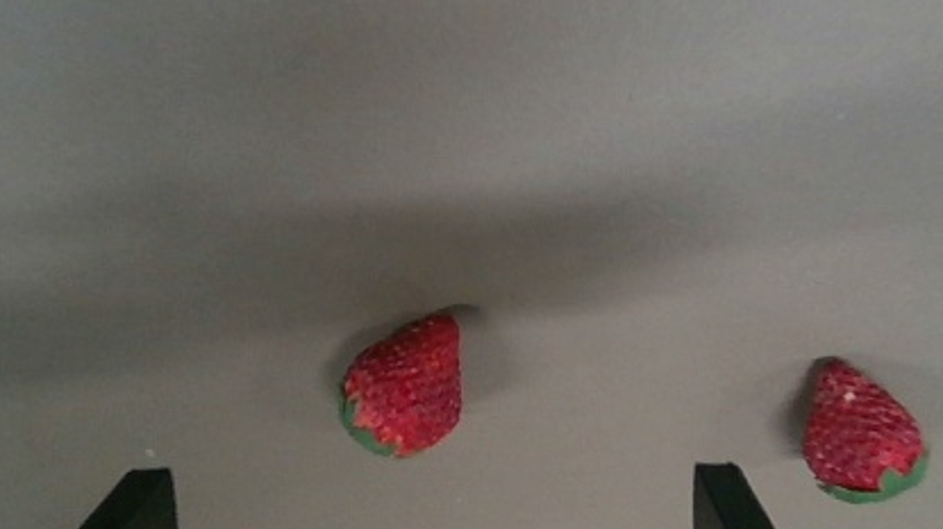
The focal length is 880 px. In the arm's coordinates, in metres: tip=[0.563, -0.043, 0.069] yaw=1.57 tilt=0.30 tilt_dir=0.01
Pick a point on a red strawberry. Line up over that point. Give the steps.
Red strawberry: pixel (401, 387)
Spot straight below the gripper: (448, 273)
Offset right in the image: about -0.012 m
Offset up in the image: about -0.021 m
Image right, in the arm's axes = (cos(yaw), sin(yaw)) = (cos(1.57), sin(1.57)) = (0.001, 1.000)
Image up, in the arm's axes = (-sin(yaw), cos(yaw)) = (-1.000, 0.001)
Move = offset right * image right + offset up * image up = -0.012 * (0.001, 1.000) + (-0.021) * (-1.000, 0.001) = (0.021, -0.012) m
Target = tip + move = (0.563, -0.043) + (0.021, -0.012) = (0.584, -0.055) m
Distance to move = sqrt(0.021^2 + (-0.012)^2) = 0.024 m
Lined up before the move (within 0.02 m)? 0.024 >= 0.02, so no
